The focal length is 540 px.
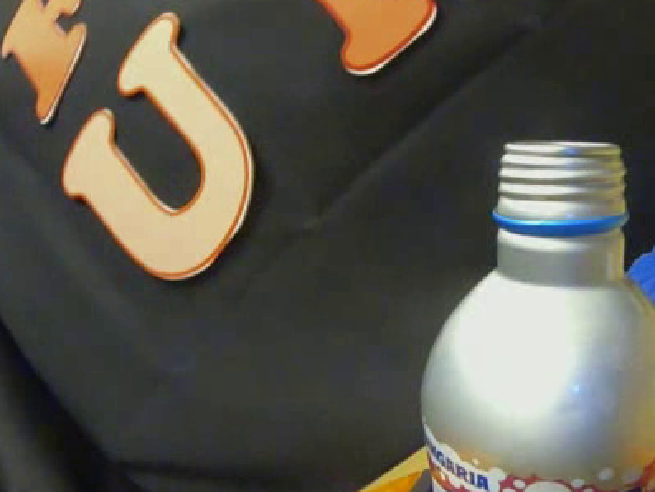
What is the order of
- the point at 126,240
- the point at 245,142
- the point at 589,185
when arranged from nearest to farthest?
the point at 589,185, the point at 245,142, the point at 126,240

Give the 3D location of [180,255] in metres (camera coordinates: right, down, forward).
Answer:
(-0.185, 0.011, 0.641)

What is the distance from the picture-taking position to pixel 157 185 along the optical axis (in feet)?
2.110

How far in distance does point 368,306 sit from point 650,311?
19.55 inches

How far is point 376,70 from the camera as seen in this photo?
0.510 m

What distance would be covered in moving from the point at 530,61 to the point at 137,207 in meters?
0.506

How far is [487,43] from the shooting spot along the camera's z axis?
1.569 ft

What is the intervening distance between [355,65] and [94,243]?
0.450 meters

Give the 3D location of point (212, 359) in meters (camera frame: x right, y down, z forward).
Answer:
(-0.156, 0.157, 0.659)

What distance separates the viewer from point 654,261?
419 mm

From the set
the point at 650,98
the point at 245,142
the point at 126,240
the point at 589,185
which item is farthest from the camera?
the point at 126,240

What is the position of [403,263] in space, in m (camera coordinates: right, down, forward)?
(0.080, 0.021, 0.556)

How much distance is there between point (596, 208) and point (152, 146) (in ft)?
2.078

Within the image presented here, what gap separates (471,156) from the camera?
50.9cm

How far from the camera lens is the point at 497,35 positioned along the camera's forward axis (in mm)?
474

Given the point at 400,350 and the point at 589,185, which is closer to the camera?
the point at 589,185

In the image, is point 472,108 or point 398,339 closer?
point 472,108

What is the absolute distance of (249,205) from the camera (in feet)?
1.934

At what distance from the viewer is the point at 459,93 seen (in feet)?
1.626

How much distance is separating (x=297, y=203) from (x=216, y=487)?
49.1 centimetres

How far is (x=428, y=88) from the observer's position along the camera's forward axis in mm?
502

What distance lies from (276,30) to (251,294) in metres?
0.331
